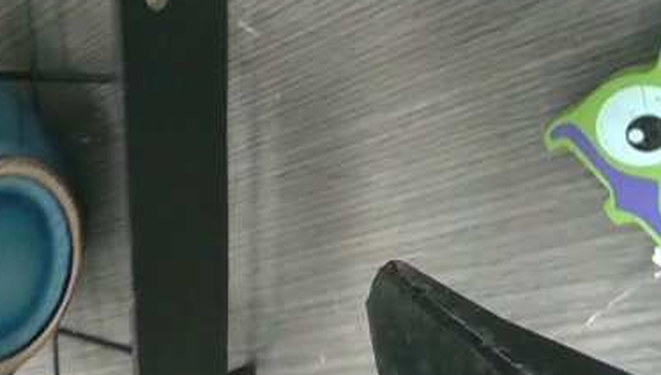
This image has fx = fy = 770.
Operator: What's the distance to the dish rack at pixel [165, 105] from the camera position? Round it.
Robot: About 19 cm
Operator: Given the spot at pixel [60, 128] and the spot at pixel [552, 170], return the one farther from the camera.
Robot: The spot at pixel [60, 128]
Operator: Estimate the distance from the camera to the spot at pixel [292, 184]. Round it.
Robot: About 24 cm
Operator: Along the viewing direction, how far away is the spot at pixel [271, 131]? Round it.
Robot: About 23 cm
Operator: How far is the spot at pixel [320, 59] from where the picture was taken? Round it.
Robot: About 22 cm
